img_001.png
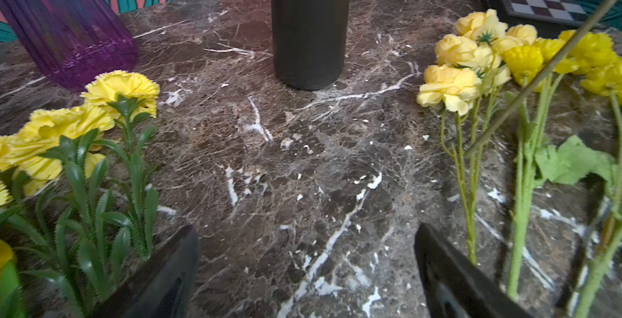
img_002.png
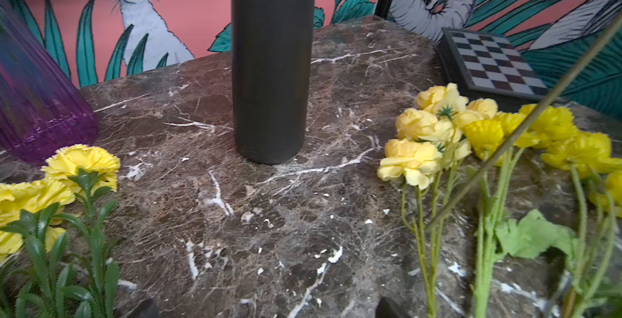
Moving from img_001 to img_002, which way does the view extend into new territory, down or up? up
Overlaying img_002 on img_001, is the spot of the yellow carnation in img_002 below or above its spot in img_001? below
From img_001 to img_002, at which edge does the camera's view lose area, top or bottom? bottom
